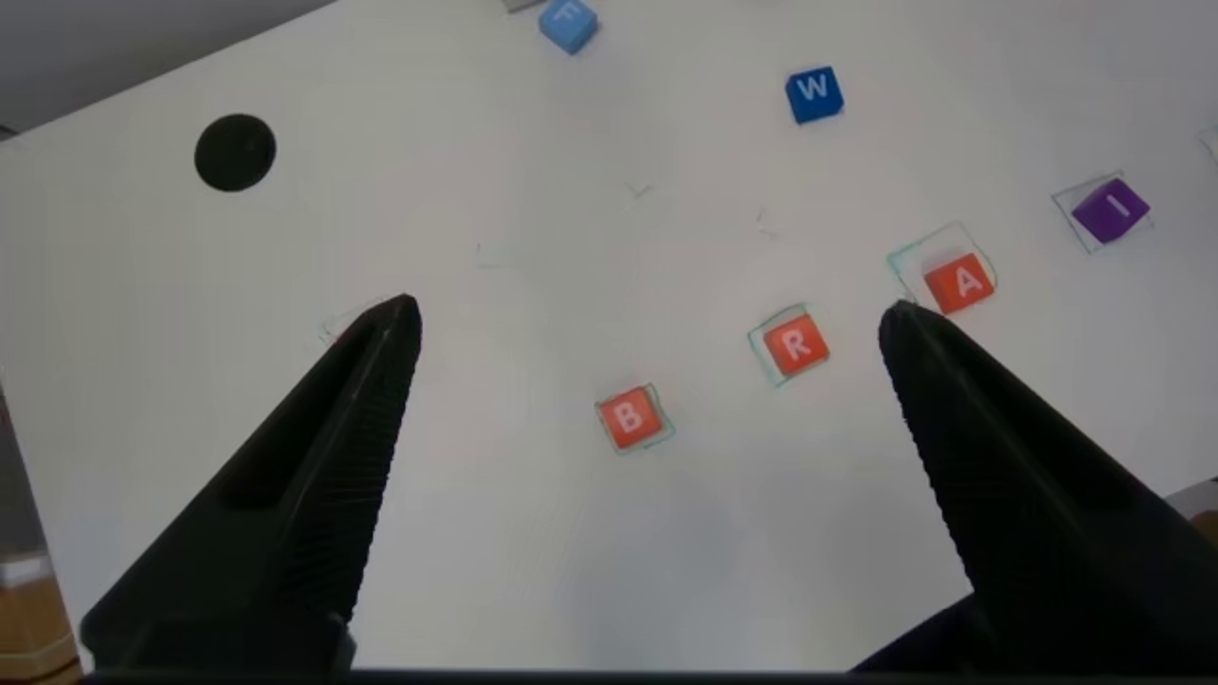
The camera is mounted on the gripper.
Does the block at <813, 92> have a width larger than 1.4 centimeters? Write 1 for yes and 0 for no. 1
